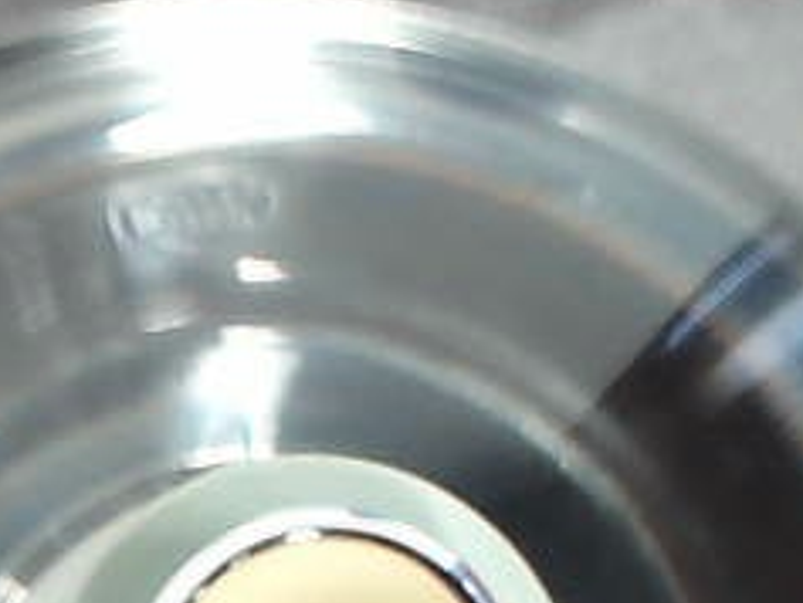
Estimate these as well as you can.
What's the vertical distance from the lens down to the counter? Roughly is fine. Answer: Roughly 370 mm.
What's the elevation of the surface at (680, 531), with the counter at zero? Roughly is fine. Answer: Roughly 68 mm.
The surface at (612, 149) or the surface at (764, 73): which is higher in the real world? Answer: The surface at (612, 149).
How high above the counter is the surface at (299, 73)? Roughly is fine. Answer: Roughly 138 mm.
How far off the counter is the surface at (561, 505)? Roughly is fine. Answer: Roughly 47 mm.
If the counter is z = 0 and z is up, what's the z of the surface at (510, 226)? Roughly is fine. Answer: Roughly 122 mm.
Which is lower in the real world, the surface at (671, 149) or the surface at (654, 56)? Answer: The surface at (654, 56).
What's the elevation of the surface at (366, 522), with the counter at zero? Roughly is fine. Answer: Roughly 190 mm.
